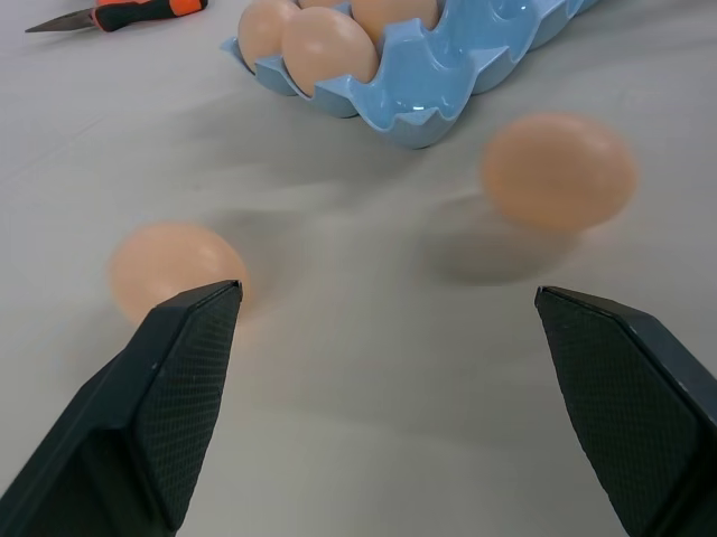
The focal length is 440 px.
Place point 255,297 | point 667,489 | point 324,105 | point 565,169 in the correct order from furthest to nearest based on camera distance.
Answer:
point 324,105
point 255,297
point 565,169
point 667,489

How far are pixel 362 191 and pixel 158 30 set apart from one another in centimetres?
33.6

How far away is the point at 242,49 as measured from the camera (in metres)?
0.225

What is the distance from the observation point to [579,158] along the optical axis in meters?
0.127

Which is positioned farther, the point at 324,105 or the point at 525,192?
the point at 324,105

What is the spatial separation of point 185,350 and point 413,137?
15.0cm

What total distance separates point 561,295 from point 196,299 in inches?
2.98

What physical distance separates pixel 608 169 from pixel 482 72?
3.20 inches

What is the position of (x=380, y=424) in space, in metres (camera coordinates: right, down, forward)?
(0.006, 0.042, 0.120)

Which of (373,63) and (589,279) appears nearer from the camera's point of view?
(589,279)

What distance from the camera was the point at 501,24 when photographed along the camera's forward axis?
0.215 meters

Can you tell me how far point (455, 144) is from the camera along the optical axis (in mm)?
202

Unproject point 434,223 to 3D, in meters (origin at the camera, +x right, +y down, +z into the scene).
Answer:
(0.030, -0.018, 0.172)

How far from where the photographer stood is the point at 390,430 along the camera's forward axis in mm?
118

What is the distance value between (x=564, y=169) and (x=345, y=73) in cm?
11.1

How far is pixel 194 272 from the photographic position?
0.469 feet

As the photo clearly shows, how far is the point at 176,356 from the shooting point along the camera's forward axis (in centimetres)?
6.7

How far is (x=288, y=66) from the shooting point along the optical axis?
20.2 centimetres

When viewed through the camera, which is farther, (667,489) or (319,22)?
(319,22)

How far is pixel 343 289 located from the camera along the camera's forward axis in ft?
0.522

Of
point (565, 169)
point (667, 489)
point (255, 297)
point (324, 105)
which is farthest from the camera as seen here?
point (324, 105)

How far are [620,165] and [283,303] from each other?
0.116m

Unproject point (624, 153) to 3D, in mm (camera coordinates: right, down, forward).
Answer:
(78, -34, 128)
